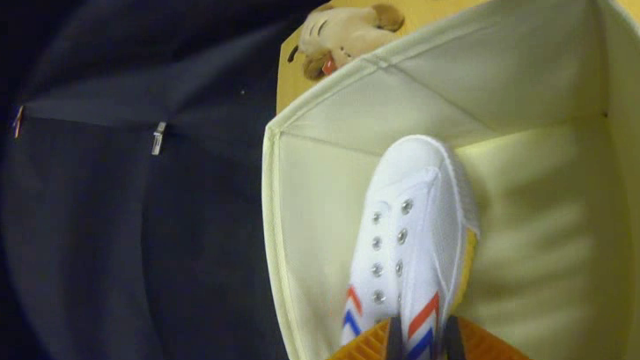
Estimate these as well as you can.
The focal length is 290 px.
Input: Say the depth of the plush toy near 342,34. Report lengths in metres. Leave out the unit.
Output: 0.346
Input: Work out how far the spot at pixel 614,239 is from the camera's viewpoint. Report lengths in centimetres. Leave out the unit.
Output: 12.2
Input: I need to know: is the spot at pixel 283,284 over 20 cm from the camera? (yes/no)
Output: No
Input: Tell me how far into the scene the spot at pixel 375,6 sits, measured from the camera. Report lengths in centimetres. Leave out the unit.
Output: 34.4
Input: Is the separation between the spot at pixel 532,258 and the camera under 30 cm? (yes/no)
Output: Yes
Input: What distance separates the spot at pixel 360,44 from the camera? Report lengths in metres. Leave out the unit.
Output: 0.327
